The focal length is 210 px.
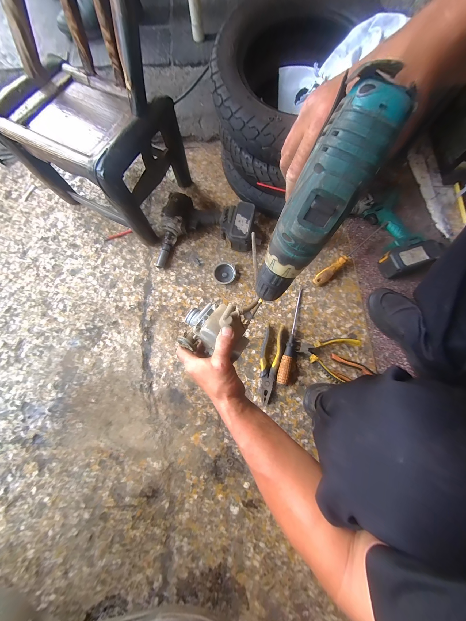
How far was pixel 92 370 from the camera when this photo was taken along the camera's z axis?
0.528 m

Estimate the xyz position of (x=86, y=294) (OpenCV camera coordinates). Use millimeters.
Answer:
(-406, -44, 569)

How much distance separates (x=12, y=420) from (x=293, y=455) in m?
0.667

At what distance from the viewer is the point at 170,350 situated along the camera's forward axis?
534mm

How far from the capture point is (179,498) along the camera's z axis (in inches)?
18.10

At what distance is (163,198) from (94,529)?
0.848 m

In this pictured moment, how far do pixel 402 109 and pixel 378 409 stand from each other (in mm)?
199

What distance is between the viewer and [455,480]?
122mm

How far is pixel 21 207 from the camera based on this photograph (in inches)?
24.81

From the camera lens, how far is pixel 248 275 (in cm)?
57.1

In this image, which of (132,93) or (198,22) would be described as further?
(198,22)

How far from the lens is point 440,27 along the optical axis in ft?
0.440

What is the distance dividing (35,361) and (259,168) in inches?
28.83

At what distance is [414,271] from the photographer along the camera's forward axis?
543mm

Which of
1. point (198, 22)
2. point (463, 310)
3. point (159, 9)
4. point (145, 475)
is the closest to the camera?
point (463, 310)

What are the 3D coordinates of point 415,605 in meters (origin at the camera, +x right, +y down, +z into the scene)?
(0.124, 0.200, 0.139)

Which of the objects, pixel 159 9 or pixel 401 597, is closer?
pixel 401 597

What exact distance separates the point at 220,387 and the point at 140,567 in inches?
19.40

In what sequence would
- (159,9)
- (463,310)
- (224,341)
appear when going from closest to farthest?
(224,341), (463,310), (159,9)

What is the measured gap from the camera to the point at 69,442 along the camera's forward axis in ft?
1.613

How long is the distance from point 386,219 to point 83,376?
2.916 ft

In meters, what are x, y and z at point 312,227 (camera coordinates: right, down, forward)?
(0.066, -0.069, 0.171)
